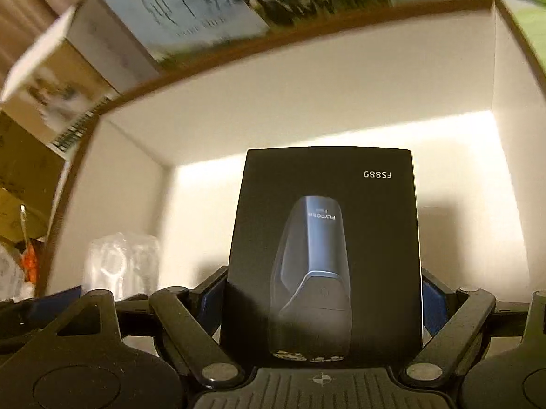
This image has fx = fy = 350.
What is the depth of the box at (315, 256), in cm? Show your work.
Real size ≈ 7.2 cm
Endpoints: (230, 256), (418, 256)
Size in pixels = 418 − 230 = 188 px
Depth = focal length × real size ÷ size in pixels = 350 × 7.2 ÷ 188 = 13.4 cm
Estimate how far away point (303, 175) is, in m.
0.143
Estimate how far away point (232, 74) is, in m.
0.239
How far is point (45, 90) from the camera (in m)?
0.281
